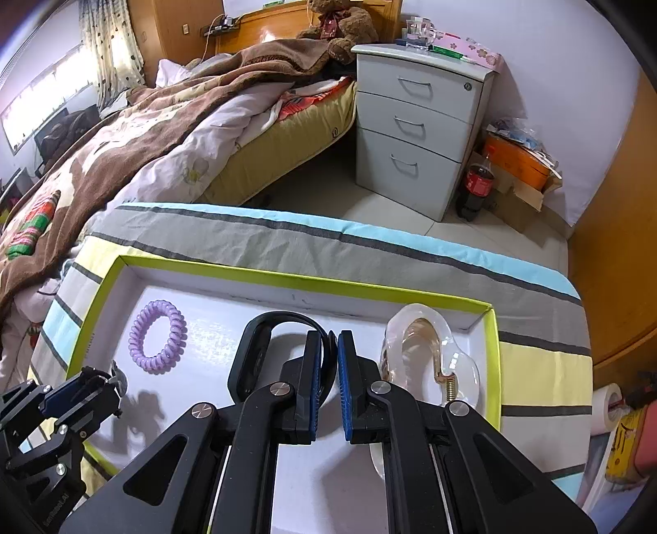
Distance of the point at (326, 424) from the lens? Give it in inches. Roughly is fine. It's roughly 5 in from the lens.
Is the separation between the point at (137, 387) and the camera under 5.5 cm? No
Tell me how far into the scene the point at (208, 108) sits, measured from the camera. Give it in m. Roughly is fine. Depth: 0.48 m.
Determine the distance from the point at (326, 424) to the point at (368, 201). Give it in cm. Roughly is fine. Just about 92 cm.
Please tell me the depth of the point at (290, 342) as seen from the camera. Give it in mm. I'd say 151 mm.
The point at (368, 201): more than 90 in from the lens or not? No
